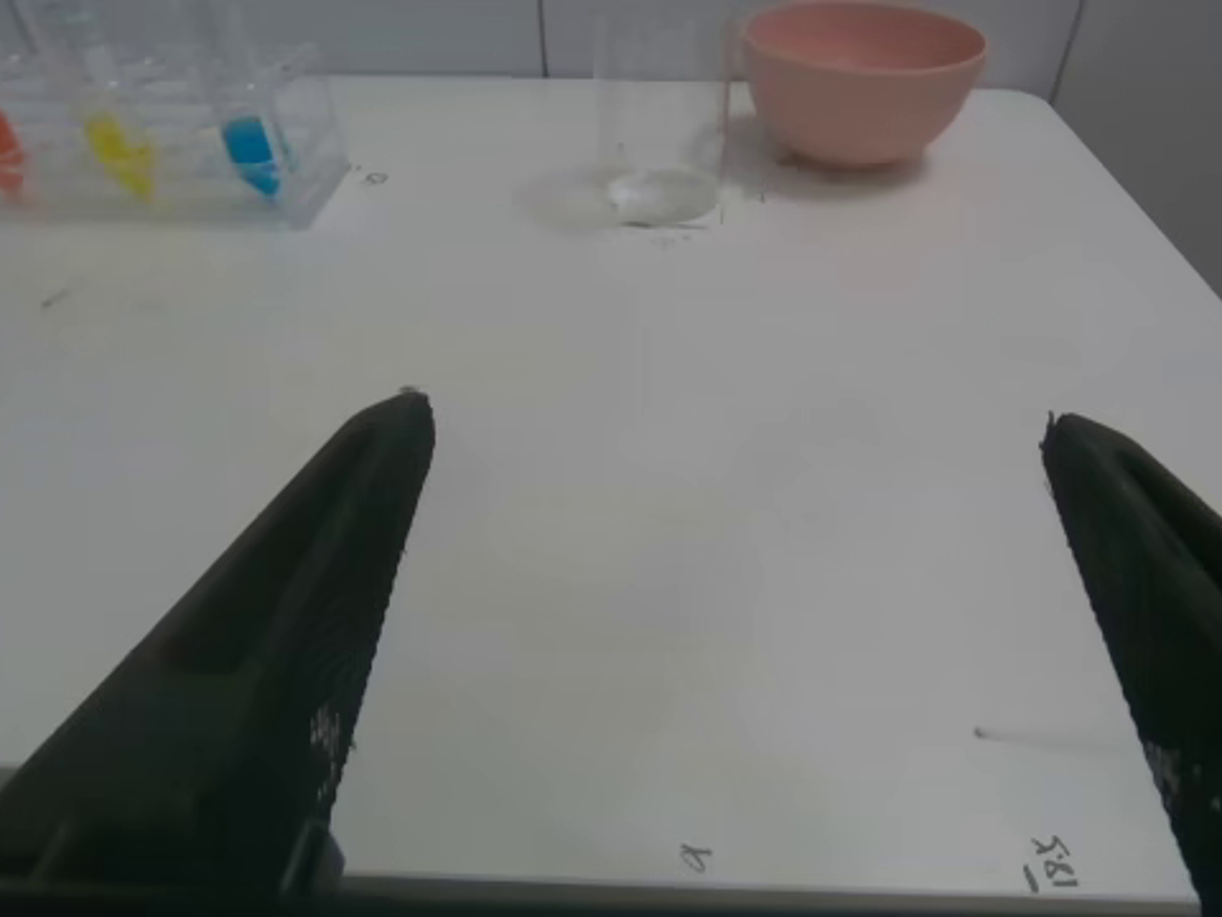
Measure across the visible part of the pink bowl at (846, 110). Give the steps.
Physical size ≈ 12.8 cm
Opposite edges: (749, 84), (973, 84)
Size in pixels = 973 − 749 = 224 px
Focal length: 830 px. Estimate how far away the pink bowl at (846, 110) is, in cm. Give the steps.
Distance = focal length × physical size ÷ size in pixels = 830 × 12.8 ÷ 224 = 47.4 cm
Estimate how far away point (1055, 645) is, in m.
0.26
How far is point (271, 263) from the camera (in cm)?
43.3
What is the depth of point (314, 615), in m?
0.08
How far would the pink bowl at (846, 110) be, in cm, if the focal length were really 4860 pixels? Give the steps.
Distance = focal length × physical size ÷ size in pixels = 4860 × 12.8 ÷ 224 = 277.7 cm
